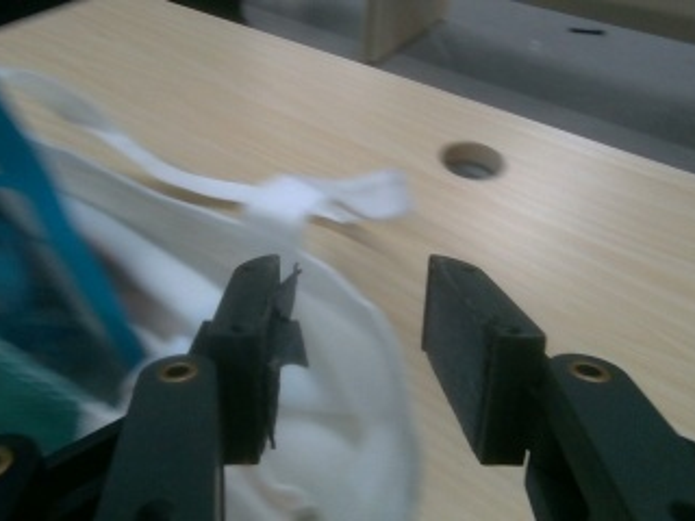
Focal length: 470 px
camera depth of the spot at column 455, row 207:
34.6 centimetres
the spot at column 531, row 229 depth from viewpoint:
33.5 centimetres
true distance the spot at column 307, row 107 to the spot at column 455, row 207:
17.6 centimetres
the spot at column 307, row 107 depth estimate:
43.2 centimetres
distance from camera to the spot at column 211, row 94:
44.4 centimetres
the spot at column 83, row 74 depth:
46.4 centimetres
